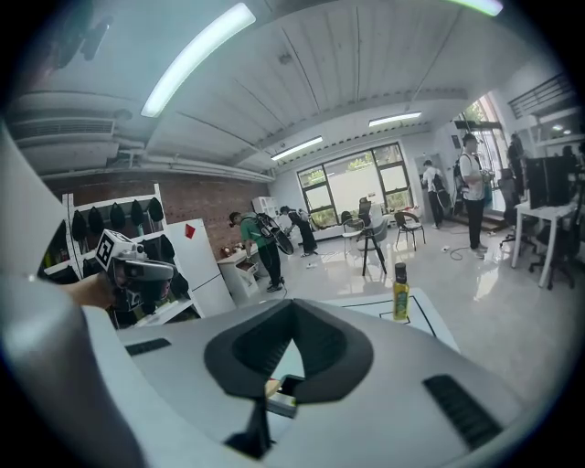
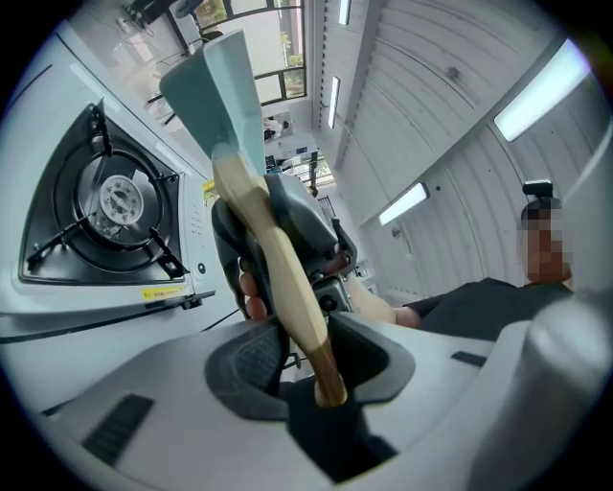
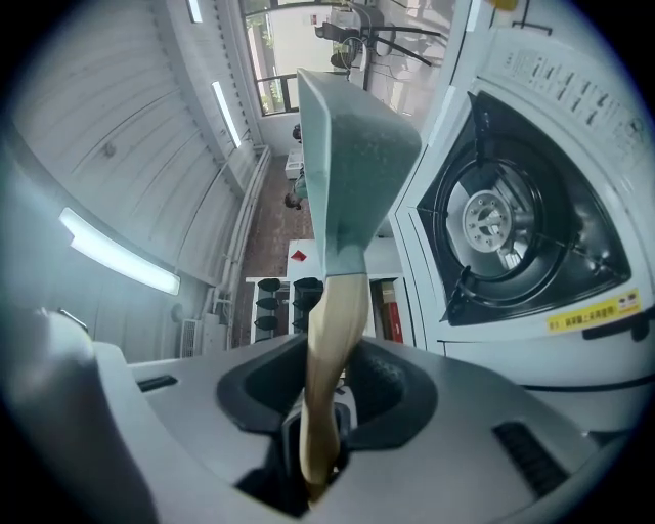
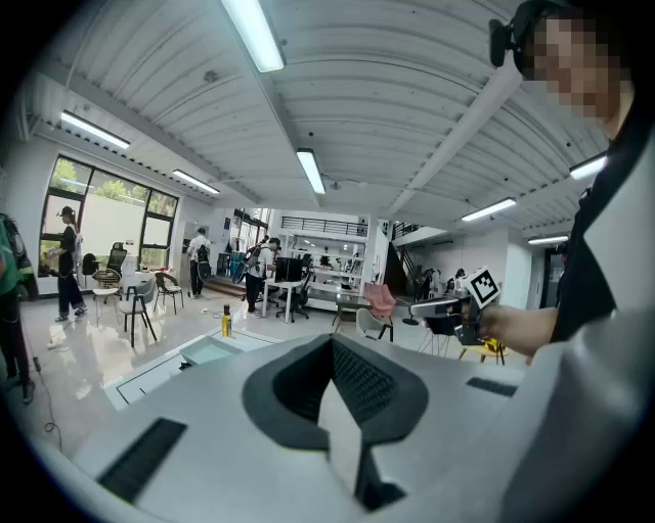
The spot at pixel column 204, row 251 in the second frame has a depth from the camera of 0.9 ft.
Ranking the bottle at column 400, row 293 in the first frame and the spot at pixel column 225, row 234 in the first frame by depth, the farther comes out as the spot at pixel column 225, row 234 in the first frame.
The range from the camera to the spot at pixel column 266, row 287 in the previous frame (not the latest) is 5.4 ft.
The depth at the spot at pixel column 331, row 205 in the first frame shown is 14.1 ft.
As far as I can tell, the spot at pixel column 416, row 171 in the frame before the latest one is 1.2 ft from the camera.
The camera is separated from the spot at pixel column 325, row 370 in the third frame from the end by 0.3 ft.
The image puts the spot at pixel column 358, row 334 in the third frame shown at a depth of 0.3 ft.
